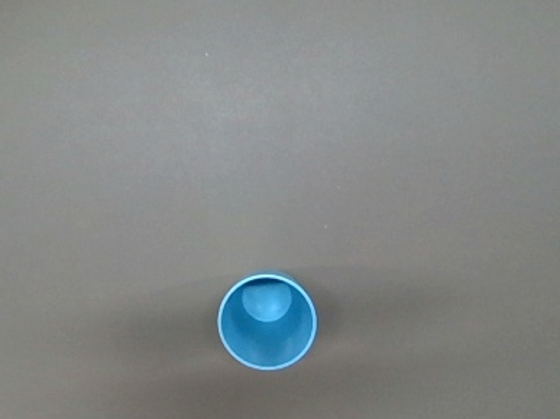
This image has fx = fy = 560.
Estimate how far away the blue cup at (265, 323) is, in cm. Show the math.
True span ≈ 9.2 cm
Edge pixels: (233, 356), (302, 287)
Span in the image = √((302 - 233)² + (356 - 287)²) = 98 px
Depth = focal length · true span / span in the image = 560 · 9.2 / 98 = 52.6 cm
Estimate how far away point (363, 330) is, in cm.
54.9
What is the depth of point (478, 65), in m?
0.506
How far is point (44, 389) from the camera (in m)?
0.570
